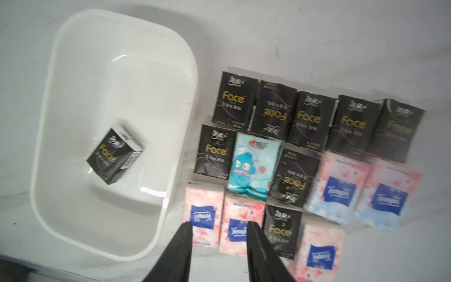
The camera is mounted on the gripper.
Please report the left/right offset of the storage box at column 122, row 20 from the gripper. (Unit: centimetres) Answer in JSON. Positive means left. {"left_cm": 10.4}
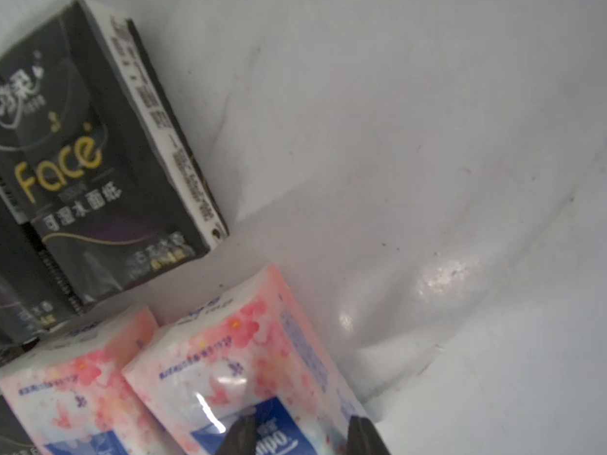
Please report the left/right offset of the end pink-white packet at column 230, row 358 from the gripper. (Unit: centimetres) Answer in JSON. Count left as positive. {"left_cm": 2.0}
